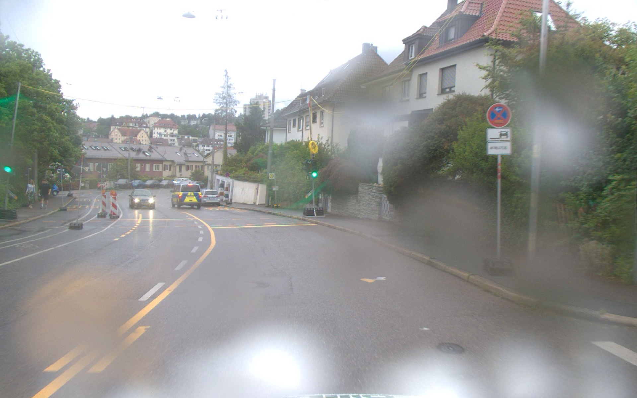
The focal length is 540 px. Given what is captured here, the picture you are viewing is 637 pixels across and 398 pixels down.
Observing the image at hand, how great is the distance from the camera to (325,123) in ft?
161

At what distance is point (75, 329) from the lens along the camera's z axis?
6.05 meters

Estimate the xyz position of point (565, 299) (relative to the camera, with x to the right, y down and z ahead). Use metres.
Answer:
(3.53, 1.45, 7.82)

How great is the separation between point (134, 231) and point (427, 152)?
39.1ft

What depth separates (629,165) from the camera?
1004 cm

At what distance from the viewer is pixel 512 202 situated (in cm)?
1394

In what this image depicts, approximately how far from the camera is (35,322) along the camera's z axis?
6.34m

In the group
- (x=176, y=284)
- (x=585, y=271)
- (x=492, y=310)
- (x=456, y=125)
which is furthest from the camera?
(x=456, y=125)

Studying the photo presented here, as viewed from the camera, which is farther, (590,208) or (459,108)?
(459,108)

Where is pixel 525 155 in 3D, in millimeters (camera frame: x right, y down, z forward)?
(4966, -945, 13190)

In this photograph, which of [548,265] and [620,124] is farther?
[620,124]

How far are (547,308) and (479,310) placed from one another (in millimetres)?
869

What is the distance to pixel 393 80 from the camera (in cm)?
3558

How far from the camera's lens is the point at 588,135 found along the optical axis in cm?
1268

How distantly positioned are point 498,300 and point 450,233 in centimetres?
987

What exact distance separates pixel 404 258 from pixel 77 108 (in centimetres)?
5130

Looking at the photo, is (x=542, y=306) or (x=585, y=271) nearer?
(x=542, y=306)

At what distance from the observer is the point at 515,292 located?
25.0 ft

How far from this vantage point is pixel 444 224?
58.3 ft

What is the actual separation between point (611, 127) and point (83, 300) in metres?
10.8

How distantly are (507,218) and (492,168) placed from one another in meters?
1.52

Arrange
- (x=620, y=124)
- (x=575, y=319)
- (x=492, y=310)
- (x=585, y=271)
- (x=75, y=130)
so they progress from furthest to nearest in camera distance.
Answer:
(x=75, y=130), (x=620, y=124), (x=585, y=271), (x=492, y=310), (x=575, y=319)

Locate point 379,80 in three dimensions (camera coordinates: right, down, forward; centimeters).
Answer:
(380, -750, 3651)
